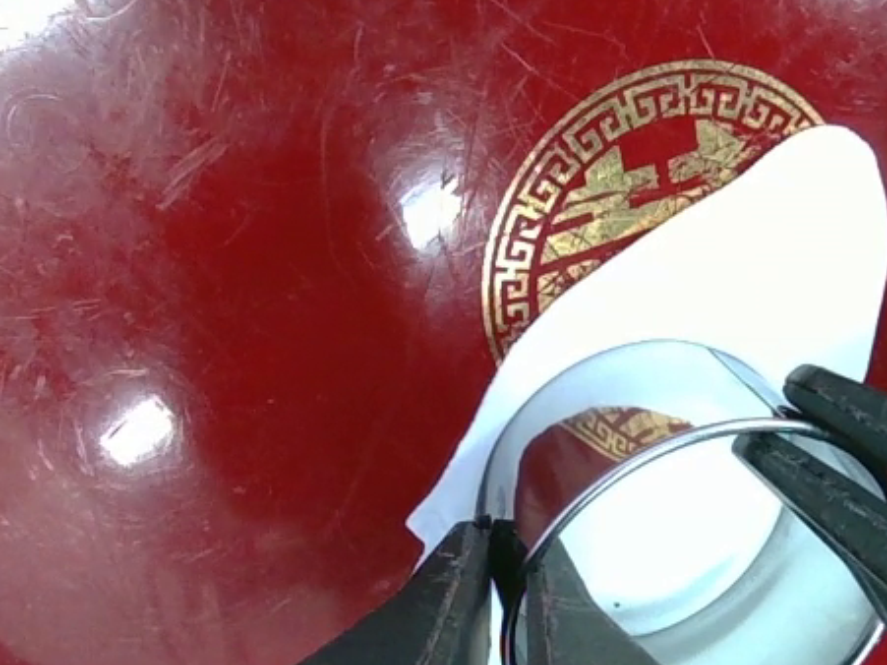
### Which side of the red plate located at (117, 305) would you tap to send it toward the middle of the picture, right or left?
left

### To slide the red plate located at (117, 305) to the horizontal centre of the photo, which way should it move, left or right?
right

